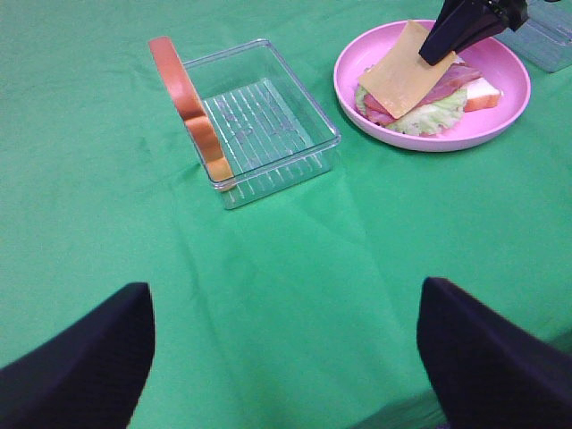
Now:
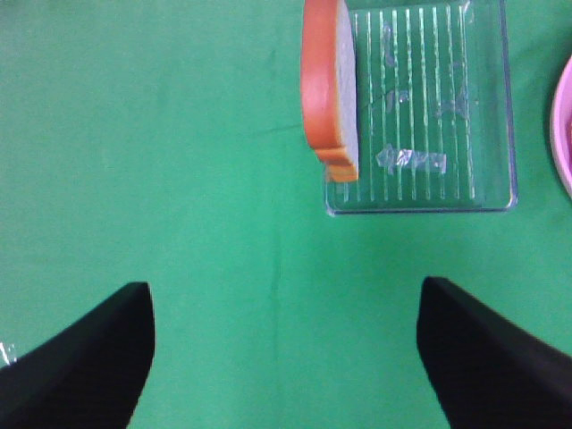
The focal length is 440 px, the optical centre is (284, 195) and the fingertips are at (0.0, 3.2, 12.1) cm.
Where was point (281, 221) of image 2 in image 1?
[185, 236]
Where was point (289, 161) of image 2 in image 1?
[177, 194]
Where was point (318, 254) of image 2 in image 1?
[226, 246]
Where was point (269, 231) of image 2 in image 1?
[177, 248]
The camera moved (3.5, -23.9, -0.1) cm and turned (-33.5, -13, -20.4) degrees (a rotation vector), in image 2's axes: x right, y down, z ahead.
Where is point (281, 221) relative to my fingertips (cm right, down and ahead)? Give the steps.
Match in image 1: (185, 236)
Lens distortion: small
Corrected for the turn = (185, 236) rotated by (33.5, 13, 20.4) degrees = (322, -58)
Disparity in y = -58 - 221 = -279 px
Pixels from centre = -58 - 195 = -253 px
Depth = (focal length * move down - pixels from centre * move ahead) / disparity = (440 * (-23.9) - (-253) * (-0.1)) / (-279) = (-10516 - 25.3) / (-279) = -10541.3 / (-279) = 37.8 cm
Right of the camera = (x - centre x) * depth / focal length = (281 - 284) * 37.8 / 440 = -0.3 cm
Down from the camera = (y - centre y) * depth / focal length = (221 - 195) * 37.8 / 440 = 2.2 cm
Offset = (right, down, depth) - fingertips = (-0.3, 2.2, 37.8) - (0.0, 3.2, 12.1) = (-0.3, -1.0, 25.7) cm
Between the fingers? no
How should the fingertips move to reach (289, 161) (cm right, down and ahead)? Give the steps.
Match in image 1: (177, 194)
Lens distortion: small
Corrected for the turn = (177, 194) rotated by (33.5, 13, 20.4) degrees = (329, -117)
Disparity in y = -117 - 161 = -278 px
Pixels from centre = -117 - 195 = -312 px
Depth = (focal length * move down - pixels from centre * move ahead) / disparity = (440 * (-23.9) - (-312) * (-0.1)) / (-278) = (-10516 - 31.2) / (-278) = -10547.2 / (-278) = 37.9 cm
Right of the camera = (x - centre x) * depth / focal length = (289 - 284) * 37.9 / 440 = 0.4 cm
Down from the camera = (y - centre y) * depth / focal length = (161 - 195) * 37.9 / 440 = -2.9 cm
Offset = (right, down, depth) - fingertips = (0.4, -2.9, 37.9) - (0.0, 3.2, 12.1) = (0.4, -6.1, 25.8) cm
Between the fingers? no
